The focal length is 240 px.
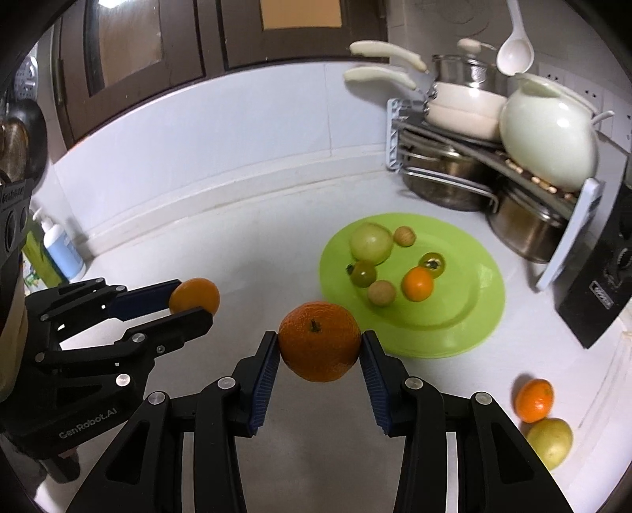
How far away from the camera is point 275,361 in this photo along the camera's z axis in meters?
0.104

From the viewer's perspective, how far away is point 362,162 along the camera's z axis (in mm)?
470

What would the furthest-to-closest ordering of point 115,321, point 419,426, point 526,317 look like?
point 115,321 > point 526,317 > point 419,426

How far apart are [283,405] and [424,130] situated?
16.68 inches

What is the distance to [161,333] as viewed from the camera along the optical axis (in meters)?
0.102

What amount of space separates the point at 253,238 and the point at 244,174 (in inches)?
6.33

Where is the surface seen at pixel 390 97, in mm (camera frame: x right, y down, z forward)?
(146, -358, 392)

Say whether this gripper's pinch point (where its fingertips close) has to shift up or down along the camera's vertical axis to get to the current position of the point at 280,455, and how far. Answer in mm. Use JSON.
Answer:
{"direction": "down", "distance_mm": 107}

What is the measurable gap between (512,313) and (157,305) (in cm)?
34.3

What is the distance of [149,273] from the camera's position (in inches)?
12.51

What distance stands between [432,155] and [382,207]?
12.2 centimetres

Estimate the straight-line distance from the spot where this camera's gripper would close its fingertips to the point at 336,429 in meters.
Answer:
0.096

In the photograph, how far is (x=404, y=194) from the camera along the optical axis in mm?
417

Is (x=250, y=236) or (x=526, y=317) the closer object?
(x=526, y=317)

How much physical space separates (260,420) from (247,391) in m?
0.012

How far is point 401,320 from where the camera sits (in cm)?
22.5

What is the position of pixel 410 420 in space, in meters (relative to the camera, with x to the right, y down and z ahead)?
(0.028, 0.046, 0.062)

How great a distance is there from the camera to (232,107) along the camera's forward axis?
33.2 cm

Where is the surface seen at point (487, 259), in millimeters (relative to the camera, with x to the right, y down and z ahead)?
(211, -16, 254)

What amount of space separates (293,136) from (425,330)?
1.301 feet

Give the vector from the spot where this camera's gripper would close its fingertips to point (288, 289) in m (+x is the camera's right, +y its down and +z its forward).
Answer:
(-0.036, -0.016, 0.145)

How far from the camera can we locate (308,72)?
1.068 ft

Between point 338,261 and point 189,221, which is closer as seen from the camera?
point 338,261

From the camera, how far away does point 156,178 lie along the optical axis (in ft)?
1.193

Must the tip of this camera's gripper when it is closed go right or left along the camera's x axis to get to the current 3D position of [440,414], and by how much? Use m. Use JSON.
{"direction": "right", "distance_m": 0.035}

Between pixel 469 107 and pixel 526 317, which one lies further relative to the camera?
pixel 469 107

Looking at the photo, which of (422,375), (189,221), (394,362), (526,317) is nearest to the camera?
(394,362)
